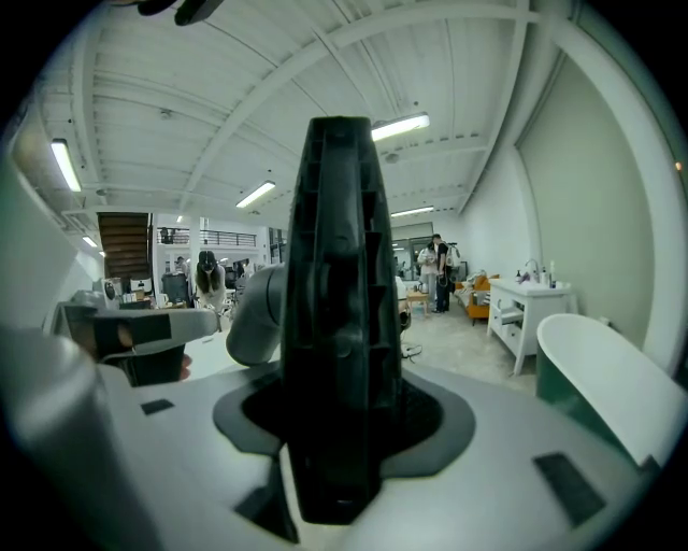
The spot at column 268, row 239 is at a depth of 5.40 m.
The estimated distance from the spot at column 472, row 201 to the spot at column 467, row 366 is 4.03 m.
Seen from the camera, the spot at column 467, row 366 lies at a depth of 1.29 m.
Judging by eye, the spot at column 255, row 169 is 2.27 m from the camera.
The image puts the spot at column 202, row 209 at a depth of 3.03 m.
